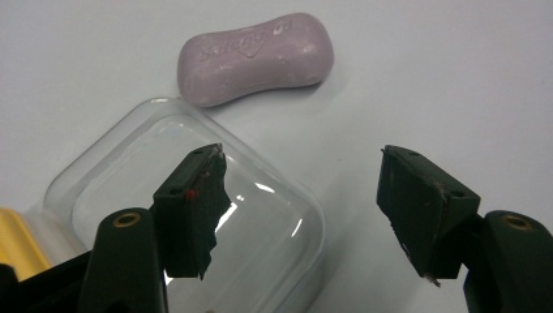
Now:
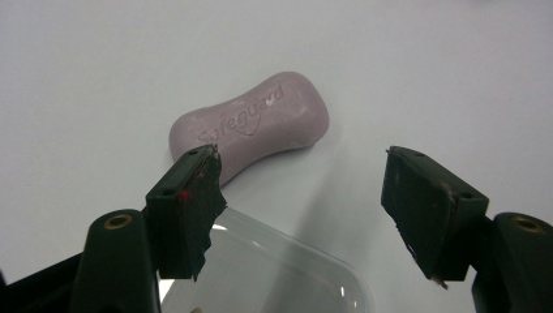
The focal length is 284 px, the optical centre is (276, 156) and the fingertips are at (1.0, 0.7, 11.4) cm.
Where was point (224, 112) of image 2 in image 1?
[232, 35]
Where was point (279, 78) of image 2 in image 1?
[293, 15]
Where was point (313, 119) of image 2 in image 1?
[316, 54]
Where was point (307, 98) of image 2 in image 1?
[314, 34]
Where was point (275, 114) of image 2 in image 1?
[279, 42]
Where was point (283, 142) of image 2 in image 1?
[281, 72]
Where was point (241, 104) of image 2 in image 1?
[249, 31]
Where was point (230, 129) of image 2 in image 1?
[233, 49]
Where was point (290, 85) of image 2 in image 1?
[300, 21]
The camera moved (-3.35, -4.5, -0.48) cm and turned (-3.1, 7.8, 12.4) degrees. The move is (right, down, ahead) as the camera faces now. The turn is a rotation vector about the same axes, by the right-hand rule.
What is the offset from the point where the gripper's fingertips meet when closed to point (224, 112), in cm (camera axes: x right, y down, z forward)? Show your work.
Match in image 1: (232, 35)
Lens distortion: small
Without the rotation = (232, 35) rotated by (3.1, -7.8, -12.4) degrees = (161, 29)
Parallax in y = 29 − 112 = -83 px
Pixels from centre = 29 − 156 = -127 px
Depth = (focal length × move down − pixels from centre × move ahead) ÷ parallax = (284 × (-4.5) − (-127) × (-0.48)) ÷ (-83) = (-1278 − 60.96) ÷ (-83) = -1338.96 ÷ (-83) = 16.1 cm
Right of the camera = (x − centre x) × depth ÷ focal length = (224 − 276) × 16.1 ÷ 284 = -2.9 cm
Down from the camera = (y − centre y) × depth ÷ focal length = (112 − 156) × 16.1 ÷ 284 = -2.5 cm
Offset = (right, down, depth) − fingertips = (-2.9, -2.5, 16.1) − (1.0, 0.7, 11.4) = (-3.9, -3.2, 4.7) cm
Between the fingers? no
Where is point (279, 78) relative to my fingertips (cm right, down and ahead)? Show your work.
Match in image 1: (293, 15)
Lens distortion: small
Without the rotation = (293, 15) rotated by (3.1, -7.8, -12.4) degrees = (221, -2)
Parallax in y = -2 − 78 = -80 px
Pixels from centre = -2 − 156 = -158 px
Depth = (focal length × move down − pixels from centre × move ahead) ÷ parallax = (284 × (-4.5) − (-158) × (-0.48)) ÷ (-80) = (-1278 − 75.84) ÷ (-80) = -1353.84 ÷ (-80) = 16.9 cm
Right of the camera = (x − centre x) × depth ÷ focal length = (279 − 276) × 16.9 ÷ 284 = 0.2 cm
Down from the camera = (y − centre y) × depth ÷ focal length = (78 − 156) × 16.9 ÷ 284 = -4.6 cm
Offset = (right, down, depth) − fingertips = (0.2, -4.6, 16.9) − (1.0, 0.7, 11.4) = (-0.8, -5.3, 5.5) cm
Between the fingers? no
